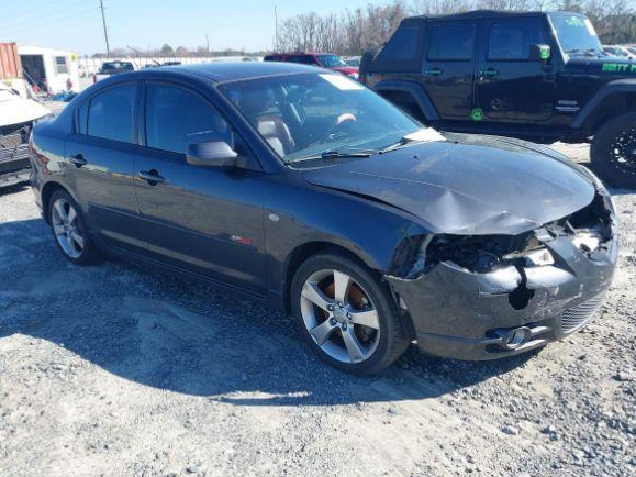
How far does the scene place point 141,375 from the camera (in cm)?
353

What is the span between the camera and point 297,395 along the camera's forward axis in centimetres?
325

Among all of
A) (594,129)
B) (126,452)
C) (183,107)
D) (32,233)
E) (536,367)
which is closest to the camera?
(126,452)

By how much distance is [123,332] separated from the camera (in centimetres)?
406

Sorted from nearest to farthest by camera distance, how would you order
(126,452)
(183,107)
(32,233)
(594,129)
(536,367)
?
(126,452), (536,367), (183,107), (32,233), (594,129)

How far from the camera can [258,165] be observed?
360 centimetres

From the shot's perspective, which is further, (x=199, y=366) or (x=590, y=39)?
(x=590, y=39)

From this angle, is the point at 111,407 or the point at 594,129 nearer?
the point at 111,407

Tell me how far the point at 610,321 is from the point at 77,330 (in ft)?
12.2

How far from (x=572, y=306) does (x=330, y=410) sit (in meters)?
1.43

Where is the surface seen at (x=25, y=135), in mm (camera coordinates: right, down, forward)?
(-4242, -1491, 8223)

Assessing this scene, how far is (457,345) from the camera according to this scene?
9.85ft

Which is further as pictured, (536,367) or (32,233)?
(32,233)

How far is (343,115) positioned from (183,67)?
131cm

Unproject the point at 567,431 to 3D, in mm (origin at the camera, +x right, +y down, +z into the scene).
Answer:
(1238, 957, 2849)

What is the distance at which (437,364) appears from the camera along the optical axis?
349 cm

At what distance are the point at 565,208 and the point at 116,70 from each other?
35525 millimetres

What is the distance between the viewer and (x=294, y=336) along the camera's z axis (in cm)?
389

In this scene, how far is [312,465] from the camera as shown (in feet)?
8.87

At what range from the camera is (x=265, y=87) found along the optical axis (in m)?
4.07

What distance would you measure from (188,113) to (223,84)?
1.09 ft

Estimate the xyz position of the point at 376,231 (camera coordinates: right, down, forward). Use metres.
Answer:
(0.31, -0.04, 3.00)

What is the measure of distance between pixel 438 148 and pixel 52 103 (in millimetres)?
27345
